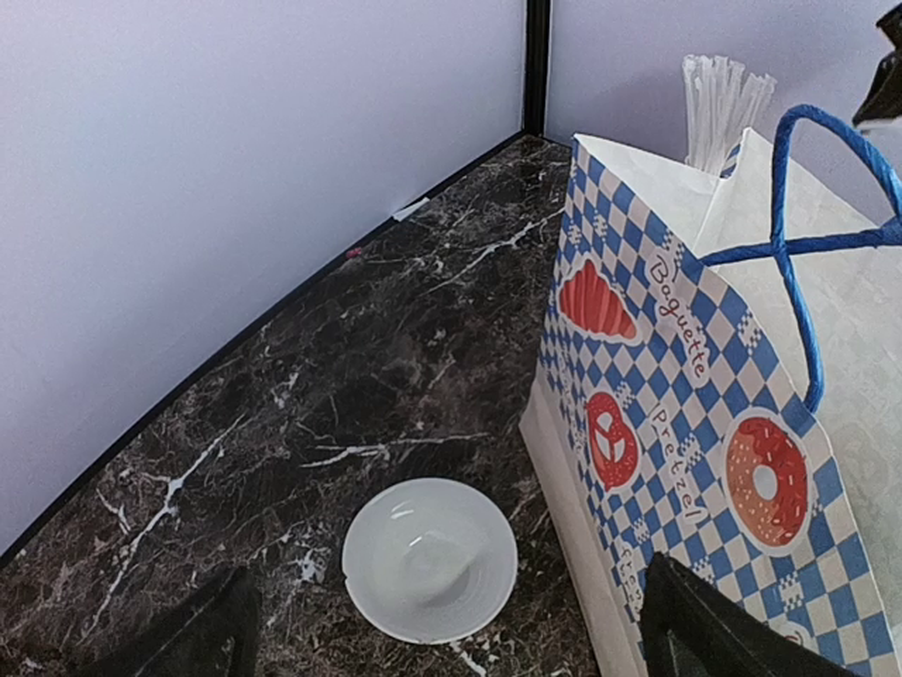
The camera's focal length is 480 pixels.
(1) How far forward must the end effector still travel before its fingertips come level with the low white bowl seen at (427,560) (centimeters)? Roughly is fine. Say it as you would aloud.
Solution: eighteen centimetres
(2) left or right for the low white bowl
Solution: left
